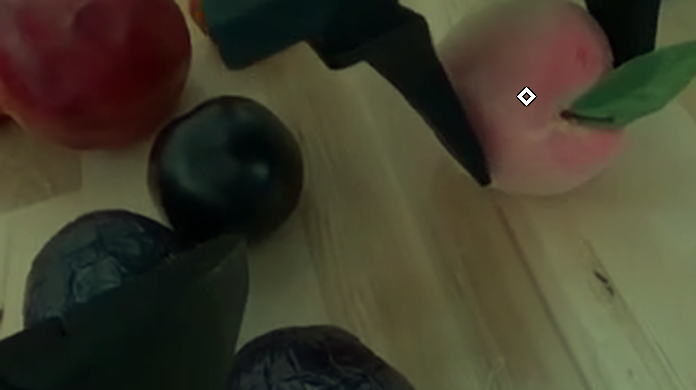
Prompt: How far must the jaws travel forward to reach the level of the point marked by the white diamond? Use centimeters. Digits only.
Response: 11.6

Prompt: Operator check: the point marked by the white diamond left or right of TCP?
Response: right

